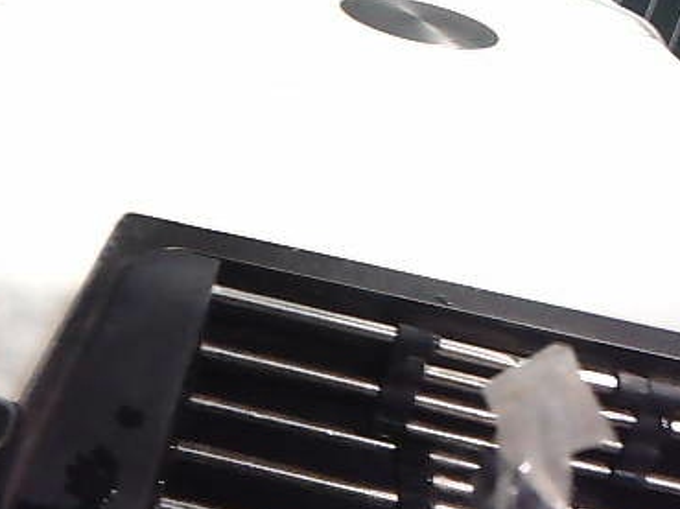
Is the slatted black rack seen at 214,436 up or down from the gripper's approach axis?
down
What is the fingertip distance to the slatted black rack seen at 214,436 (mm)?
300 mm
